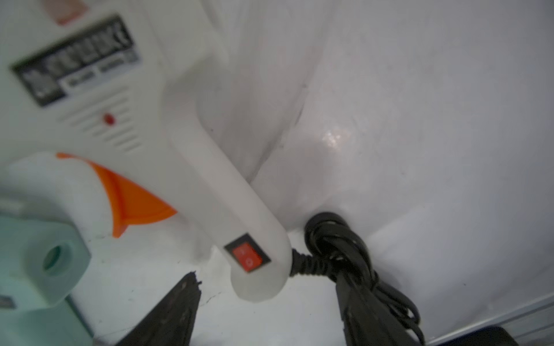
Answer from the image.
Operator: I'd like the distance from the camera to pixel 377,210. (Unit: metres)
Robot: 0.091 metres
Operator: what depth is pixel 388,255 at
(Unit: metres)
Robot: 0.104 metres
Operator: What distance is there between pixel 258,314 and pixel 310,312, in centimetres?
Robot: 3.3 centimetres
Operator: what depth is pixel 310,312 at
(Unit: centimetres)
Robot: 12.4 centimetres
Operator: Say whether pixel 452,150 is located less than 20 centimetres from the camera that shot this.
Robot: Yep
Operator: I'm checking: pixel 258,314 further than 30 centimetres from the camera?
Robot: Nope
